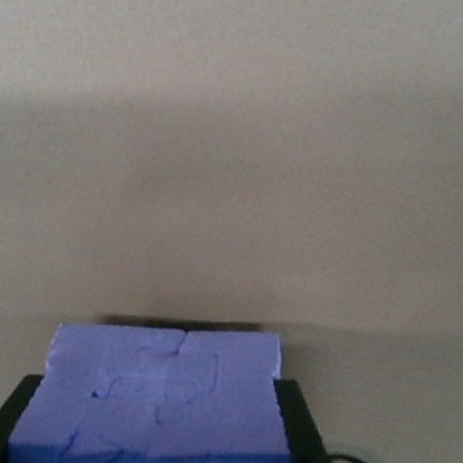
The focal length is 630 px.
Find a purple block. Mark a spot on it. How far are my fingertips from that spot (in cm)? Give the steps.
Where the fingertips would meet: at (160, 427), depth ≈ 16.4 cm
Purple block: at (150, 458), depth ≈ 12.6 cm
Ahead = object depth − fingertip depth = 12.6 − 16.4 = -3.8 cm
Right of the fingertips ≈ 0.0 cm
Down from the fingertips ≈ -0.8 cm
Total distance = √(ahead² + right² + down²) = √((-3.8)² + 0.0² + (-0.8)²) = 3.9 cm
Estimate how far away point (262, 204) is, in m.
0.17
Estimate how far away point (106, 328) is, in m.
0.17
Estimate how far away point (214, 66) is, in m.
0.16
